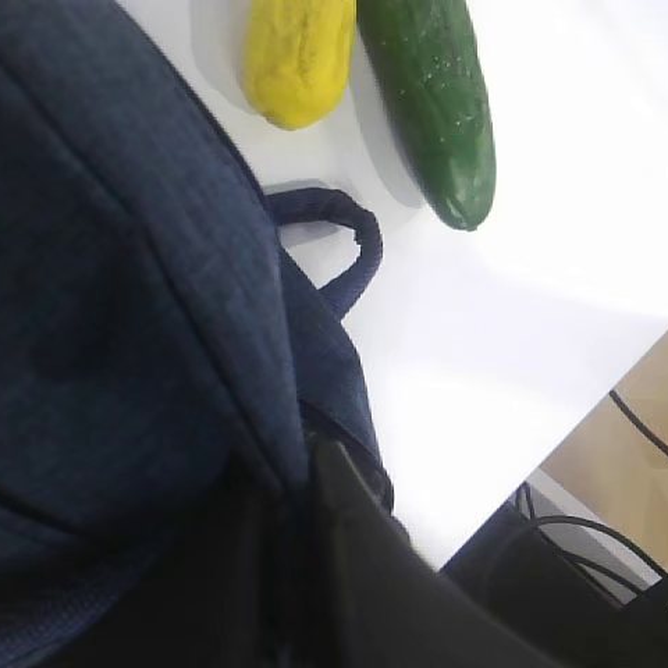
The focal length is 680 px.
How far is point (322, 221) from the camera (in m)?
0.308
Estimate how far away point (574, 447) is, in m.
1.317
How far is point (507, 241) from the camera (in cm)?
36.2
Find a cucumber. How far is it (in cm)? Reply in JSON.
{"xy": [420, 41], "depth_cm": 26.7}
